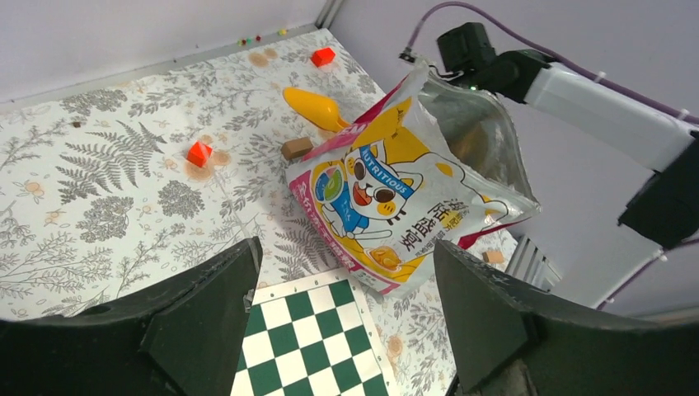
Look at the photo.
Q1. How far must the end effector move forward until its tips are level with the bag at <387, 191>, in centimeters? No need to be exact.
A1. 20 cm or so.

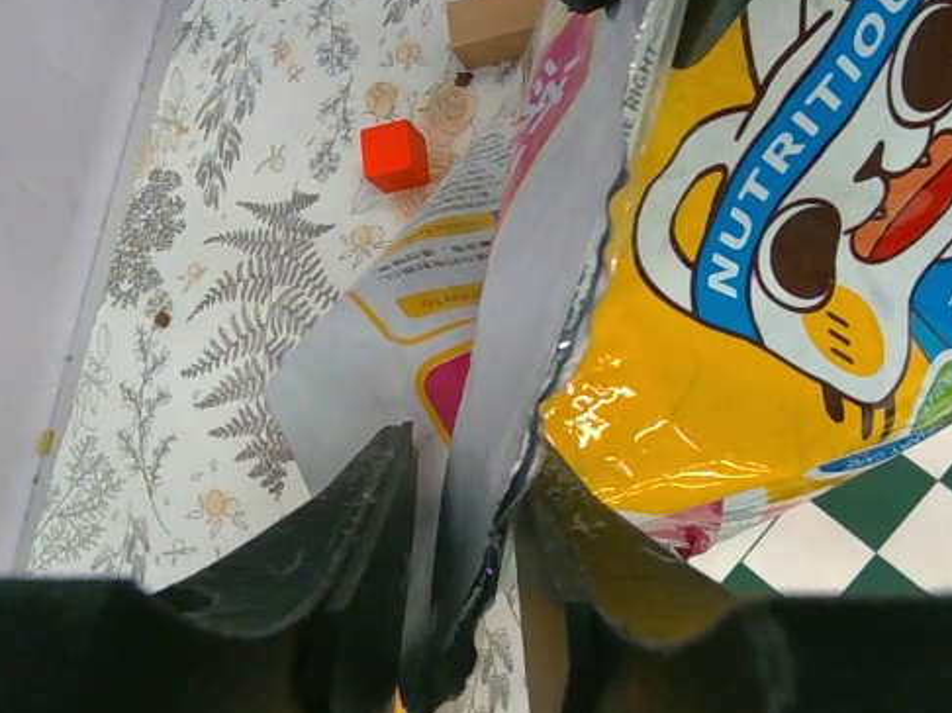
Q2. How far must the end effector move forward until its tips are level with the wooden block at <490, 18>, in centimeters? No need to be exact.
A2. 29 cm or so.

